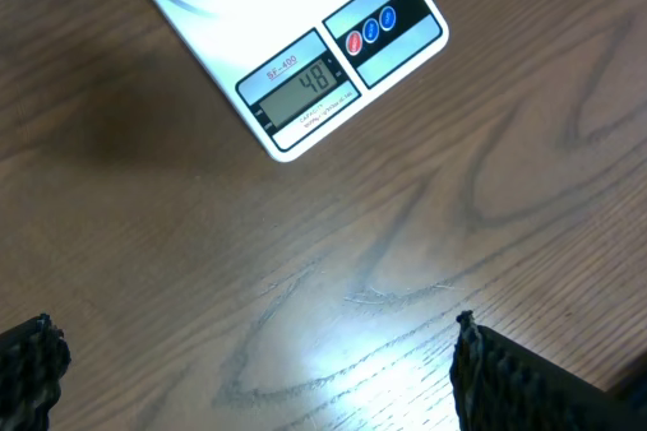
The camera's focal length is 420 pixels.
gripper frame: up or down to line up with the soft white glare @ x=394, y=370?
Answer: down
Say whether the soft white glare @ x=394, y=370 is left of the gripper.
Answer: No.
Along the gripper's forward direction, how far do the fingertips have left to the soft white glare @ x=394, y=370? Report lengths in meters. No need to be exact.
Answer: 0.13
